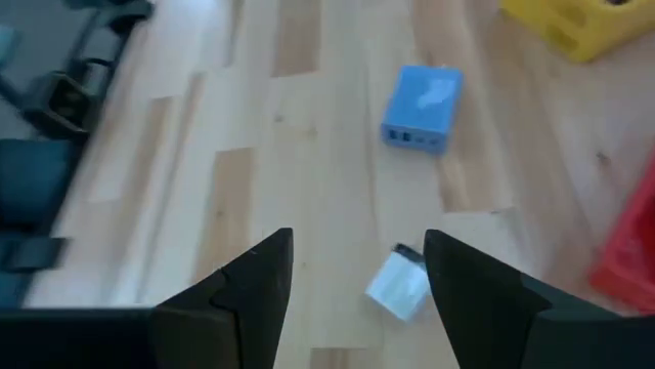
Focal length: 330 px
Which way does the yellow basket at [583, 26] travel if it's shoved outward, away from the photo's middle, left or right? Right.
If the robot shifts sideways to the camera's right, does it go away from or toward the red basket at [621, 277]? Toward.
